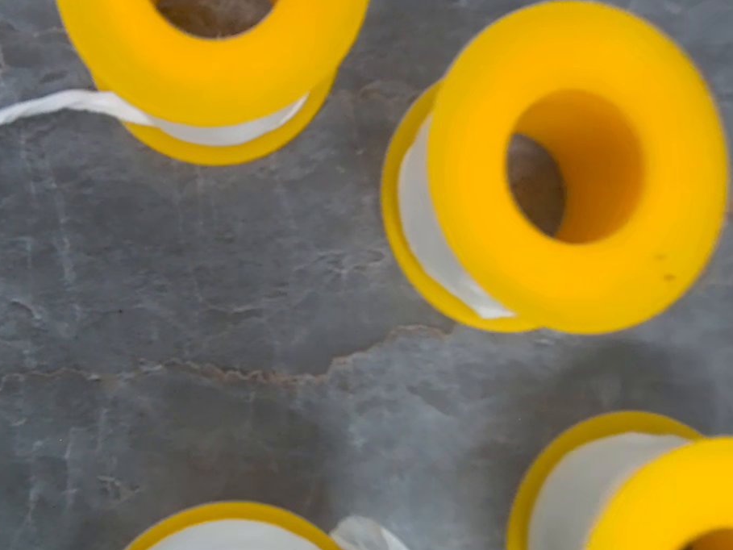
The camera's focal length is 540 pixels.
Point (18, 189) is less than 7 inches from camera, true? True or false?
True.
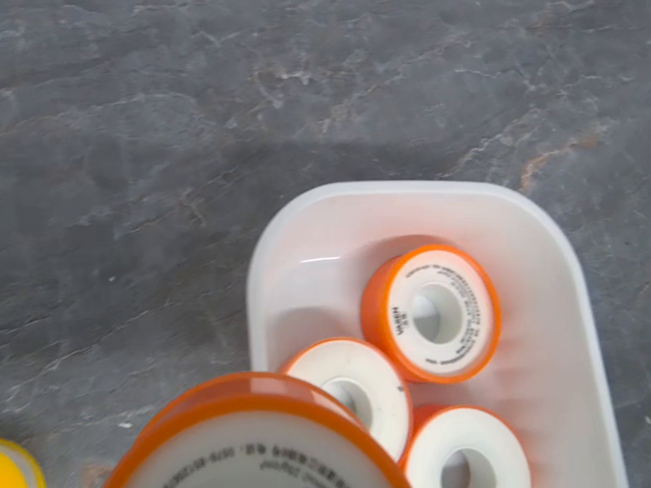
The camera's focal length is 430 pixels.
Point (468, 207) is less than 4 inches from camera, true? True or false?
False.
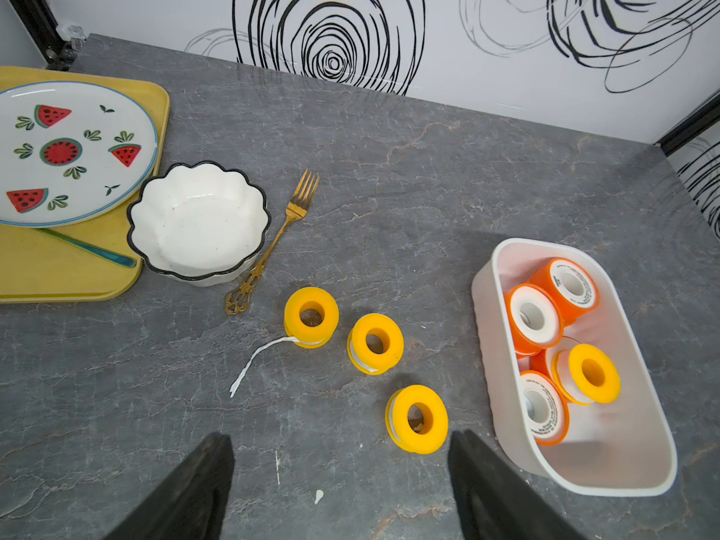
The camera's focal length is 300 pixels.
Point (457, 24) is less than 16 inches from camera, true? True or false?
False.
